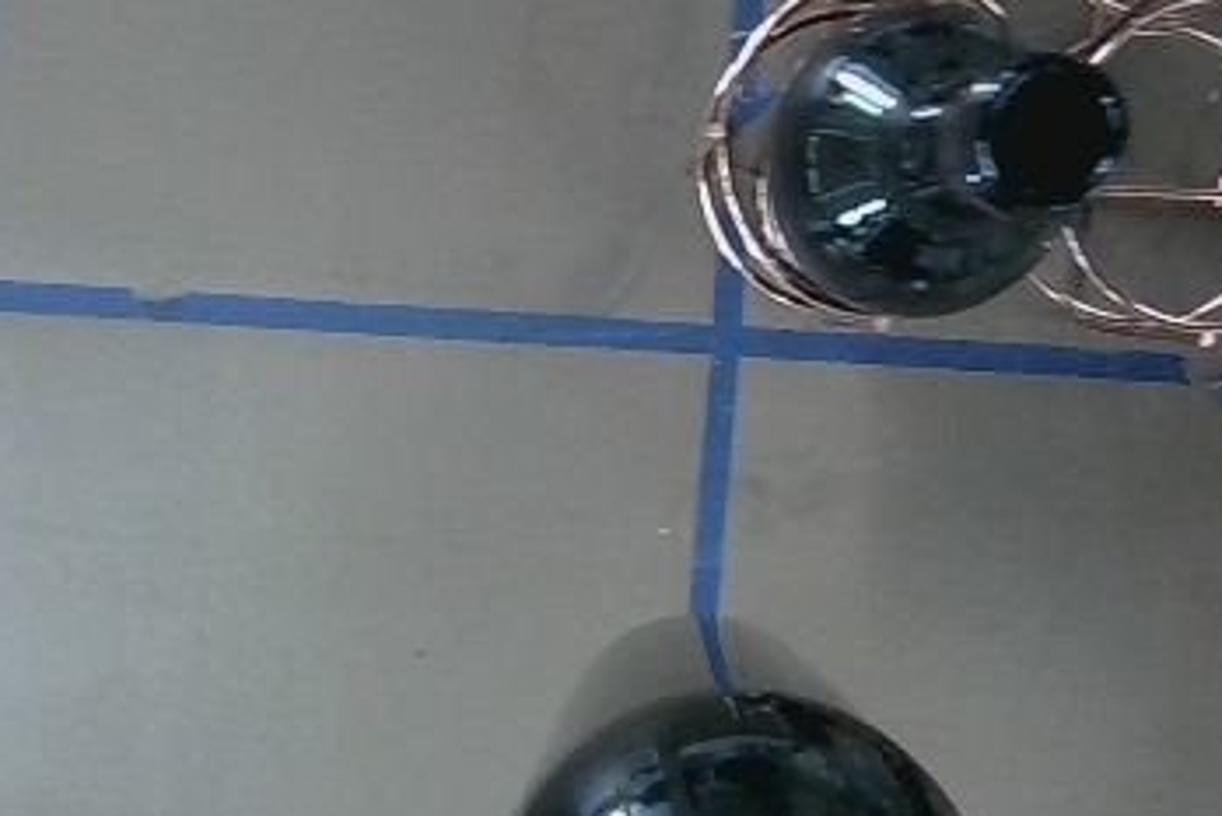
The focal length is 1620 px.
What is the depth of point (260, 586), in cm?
53.1
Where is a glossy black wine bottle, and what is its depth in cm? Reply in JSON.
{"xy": [873, 131], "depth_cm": 34.6}
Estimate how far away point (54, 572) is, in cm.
52.7
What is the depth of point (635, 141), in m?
0.518
